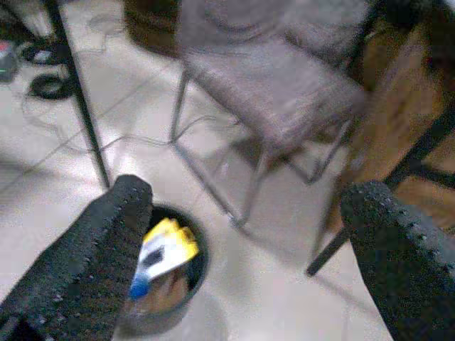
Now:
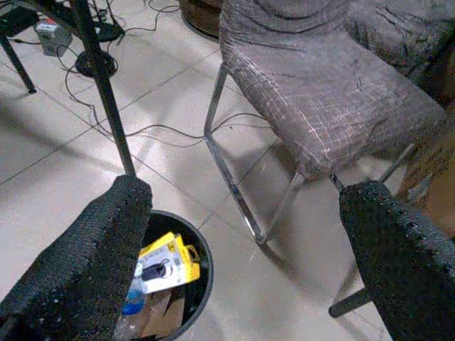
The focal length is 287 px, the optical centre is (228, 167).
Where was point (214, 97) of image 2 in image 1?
[178, 104]
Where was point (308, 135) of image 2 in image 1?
[269, 119]
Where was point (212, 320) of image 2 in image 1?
[208, 298]
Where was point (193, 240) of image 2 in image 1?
[188, 222]
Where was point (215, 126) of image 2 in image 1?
[179, 132]
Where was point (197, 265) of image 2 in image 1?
[194, 244]
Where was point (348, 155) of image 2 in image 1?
[300, 133]
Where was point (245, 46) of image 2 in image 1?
[204, 55]
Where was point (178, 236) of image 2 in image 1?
[173, 220]
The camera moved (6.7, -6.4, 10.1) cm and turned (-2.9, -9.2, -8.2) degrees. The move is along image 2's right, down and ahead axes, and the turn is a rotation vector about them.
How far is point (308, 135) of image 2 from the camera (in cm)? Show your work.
Match in image 1: (269, 119)
Lens distortion: small
Corrected for the turn = (269, 119) rotated by (2.9, 9.2, 8.2) degrees = (326, 112)
Parallax in y = 112 − 135 = -23 px
Pixels from centre = 112 − 167 = -55 px
Depth = (focal length × move down − pixels from centre × move ahead) ÷ parallax = (287 × (-6.4) − (-55) × 10.1) ÷ (-23) = (-1836.8 − (-555.5)) ÷ (-23) = -1281.3 ÷ (-23) = 55.7 cm
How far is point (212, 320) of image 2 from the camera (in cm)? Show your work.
Match in image 1: (208, 298)
Lens distortion: small
Corrected for the turn = (208, 298) rotated by (2.9, 9.2, 8.2) degrees = (237, 280)
Parallax in y = 280 − 320 = -40 px
Pixels from centre = 280 − 167 = 113 px
Depth = (focal length × move down − pixels from centre × move ahead) ÷ parallax = (287 × (-6.4) − 113 × 10.1) ÷ (-40) = (-1836.8 − 1141.3) ÷ (-40) = -2978.1 ÷ (-40) = 74.5 cm
